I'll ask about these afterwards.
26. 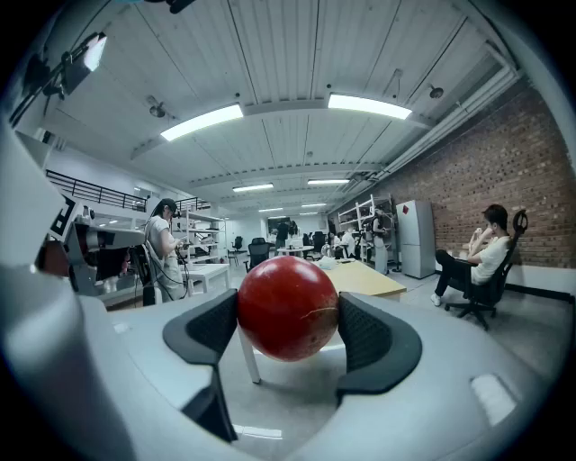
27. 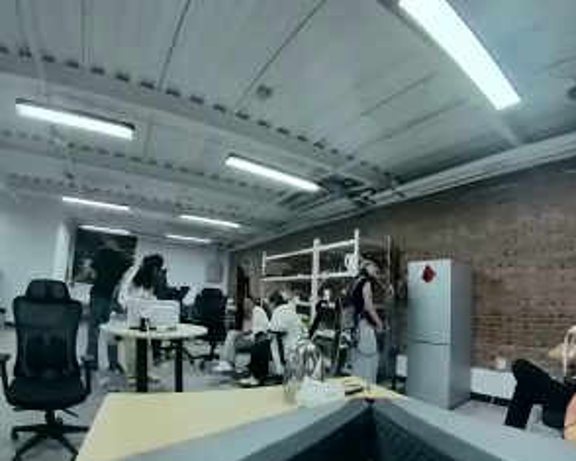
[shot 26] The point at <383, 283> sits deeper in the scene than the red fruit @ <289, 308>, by 0.62 m.
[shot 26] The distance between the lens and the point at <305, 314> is 0.07 m.
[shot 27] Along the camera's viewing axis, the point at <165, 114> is 2.69 m out.
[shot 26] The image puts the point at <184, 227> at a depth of 2.94 m.
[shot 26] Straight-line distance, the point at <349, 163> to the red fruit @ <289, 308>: 3.95 m.
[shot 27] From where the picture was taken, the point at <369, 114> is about 2.69 m away.
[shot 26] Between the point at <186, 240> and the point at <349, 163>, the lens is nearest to the point at <186, 240>.
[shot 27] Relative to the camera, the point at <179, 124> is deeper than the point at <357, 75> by 0.84 m.
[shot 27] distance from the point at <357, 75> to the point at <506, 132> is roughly 1.44 m
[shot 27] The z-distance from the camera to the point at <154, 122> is 3.23 m.
